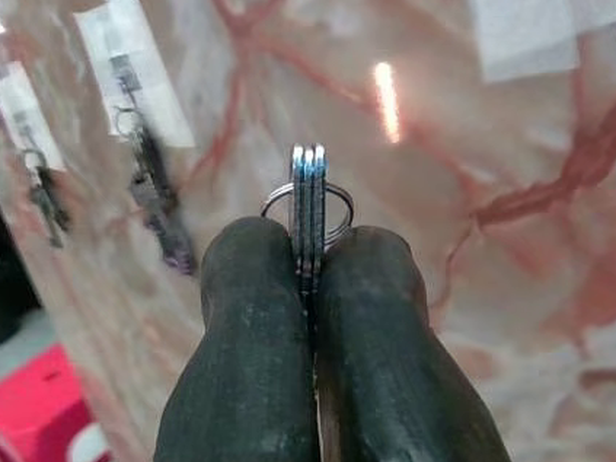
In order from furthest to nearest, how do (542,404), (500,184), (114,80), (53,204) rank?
(53,204) > (114,80) > (542,404) > (500,184)

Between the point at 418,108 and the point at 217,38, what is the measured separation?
0.125 meters

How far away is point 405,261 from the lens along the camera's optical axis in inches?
3.59

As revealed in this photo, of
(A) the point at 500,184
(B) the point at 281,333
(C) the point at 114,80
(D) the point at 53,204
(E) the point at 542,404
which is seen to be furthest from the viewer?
(D) the point at 53,204

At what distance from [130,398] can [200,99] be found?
42.3cm

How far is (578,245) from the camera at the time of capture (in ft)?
0.749

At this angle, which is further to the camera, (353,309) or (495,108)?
(495,108)

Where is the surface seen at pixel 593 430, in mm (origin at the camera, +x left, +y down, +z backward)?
(-122, 86, -258)

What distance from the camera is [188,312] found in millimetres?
461

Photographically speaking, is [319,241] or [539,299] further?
[539,299]

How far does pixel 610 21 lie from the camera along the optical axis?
7.48 inches

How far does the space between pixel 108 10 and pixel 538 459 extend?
355mm

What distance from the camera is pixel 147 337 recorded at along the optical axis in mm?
536

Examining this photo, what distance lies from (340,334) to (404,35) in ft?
0.627

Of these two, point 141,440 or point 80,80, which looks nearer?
point 80,80

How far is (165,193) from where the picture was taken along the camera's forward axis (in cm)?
39.8

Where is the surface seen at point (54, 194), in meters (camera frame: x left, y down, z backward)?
(0.244, -0.035, -0.545)

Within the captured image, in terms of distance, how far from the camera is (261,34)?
29.0 centimetres

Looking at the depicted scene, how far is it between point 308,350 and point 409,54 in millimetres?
194

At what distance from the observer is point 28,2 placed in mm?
430

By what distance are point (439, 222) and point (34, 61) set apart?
0.372 metres

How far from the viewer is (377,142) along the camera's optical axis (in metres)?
0.270

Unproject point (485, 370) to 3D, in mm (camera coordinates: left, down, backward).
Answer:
(-84, 66, -284)
